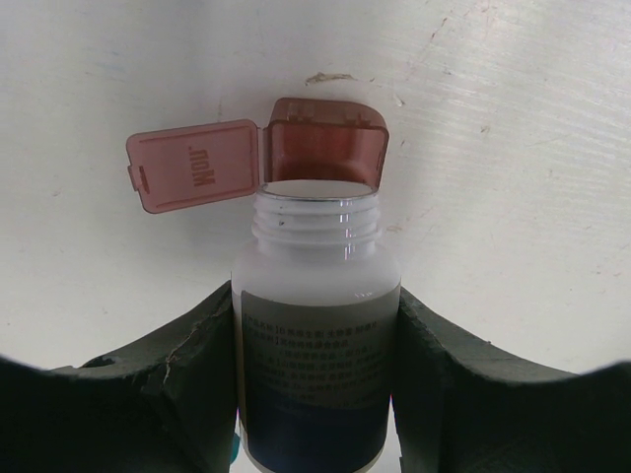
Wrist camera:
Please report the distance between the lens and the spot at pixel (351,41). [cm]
Roughly 12.2 centimeters.
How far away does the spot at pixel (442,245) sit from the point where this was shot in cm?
18.0 centimeters, roughly.
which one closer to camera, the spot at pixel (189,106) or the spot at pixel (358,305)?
The spot at pixel (358,305) is closer.
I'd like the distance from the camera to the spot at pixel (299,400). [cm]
Looks like 10.1 centimeters.
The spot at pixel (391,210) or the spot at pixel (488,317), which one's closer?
Pretty sure it's the spot at pixel (391,210).
